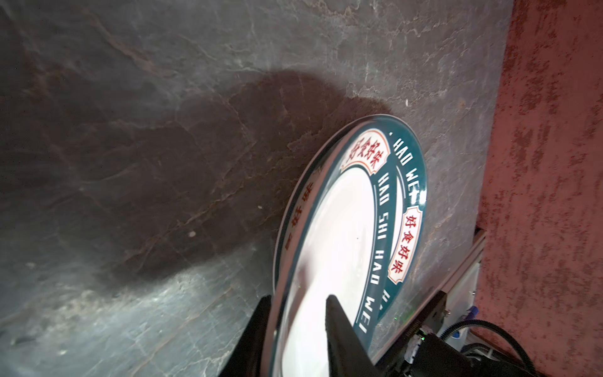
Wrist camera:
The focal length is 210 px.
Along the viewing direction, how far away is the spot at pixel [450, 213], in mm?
322 mm
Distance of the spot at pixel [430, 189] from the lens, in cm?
26.2 cm
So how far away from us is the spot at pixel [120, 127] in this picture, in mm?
84 mm
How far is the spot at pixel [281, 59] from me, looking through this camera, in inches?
4.7 in
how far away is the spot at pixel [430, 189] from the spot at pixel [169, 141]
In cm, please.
27.8 cm
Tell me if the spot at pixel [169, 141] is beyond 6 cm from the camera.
yes
